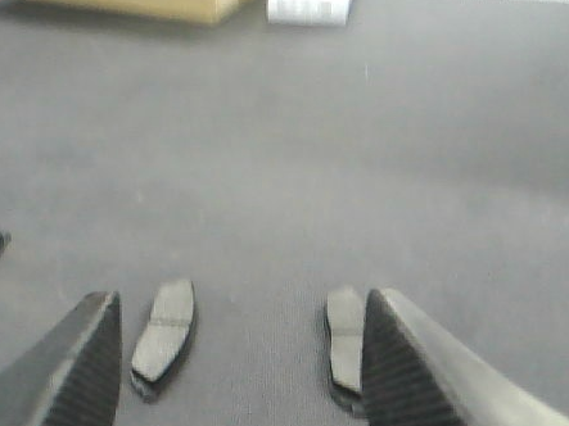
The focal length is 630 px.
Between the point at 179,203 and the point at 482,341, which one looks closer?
the point at 482,341

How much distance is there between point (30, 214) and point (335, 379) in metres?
0.354

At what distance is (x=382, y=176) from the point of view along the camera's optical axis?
695 millimetres

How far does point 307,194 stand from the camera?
2.168ft

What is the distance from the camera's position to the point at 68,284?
54.0cm

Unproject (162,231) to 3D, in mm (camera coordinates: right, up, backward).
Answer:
(-117, -18, -604)

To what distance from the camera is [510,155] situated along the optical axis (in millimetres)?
736

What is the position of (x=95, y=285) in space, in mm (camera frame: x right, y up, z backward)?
(-161, -62, -538)

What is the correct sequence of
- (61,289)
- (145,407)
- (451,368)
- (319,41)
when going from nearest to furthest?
(451,368)
(145,407)
(61,289)
(319,41)

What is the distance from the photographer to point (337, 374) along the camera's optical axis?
45.1cm

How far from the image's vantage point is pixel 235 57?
0.981 metres

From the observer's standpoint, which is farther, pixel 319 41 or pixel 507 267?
pixel 319 41

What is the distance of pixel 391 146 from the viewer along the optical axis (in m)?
0.749

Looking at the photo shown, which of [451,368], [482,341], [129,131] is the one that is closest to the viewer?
[451,368]

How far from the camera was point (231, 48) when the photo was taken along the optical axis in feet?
3.321

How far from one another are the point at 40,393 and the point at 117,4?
1.178 meters

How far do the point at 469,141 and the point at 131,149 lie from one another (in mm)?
398

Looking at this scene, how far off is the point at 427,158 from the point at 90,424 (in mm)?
661

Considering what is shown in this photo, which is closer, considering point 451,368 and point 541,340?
point 451,368

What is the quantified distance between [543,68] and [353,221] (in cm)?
50.2

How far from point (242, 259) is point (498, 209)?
26.4 cm

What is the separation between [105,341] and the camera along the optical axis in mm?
115

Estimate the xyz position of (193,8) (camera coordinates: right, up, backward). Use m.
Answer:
(-0.161, 0.364, -1.103)
